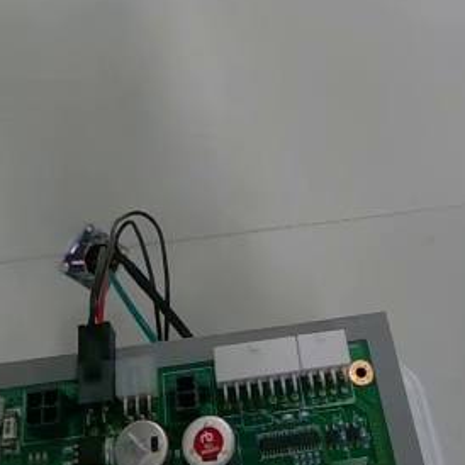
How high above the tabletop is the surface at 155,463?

It's 167 millimetres up.

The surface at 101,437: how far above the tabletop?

Its height is 155 millimetres.

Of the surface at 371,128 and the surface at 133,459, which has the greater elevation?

The surface at 133,459 is higher.

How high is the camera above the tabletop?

It's 403 millimetres up.

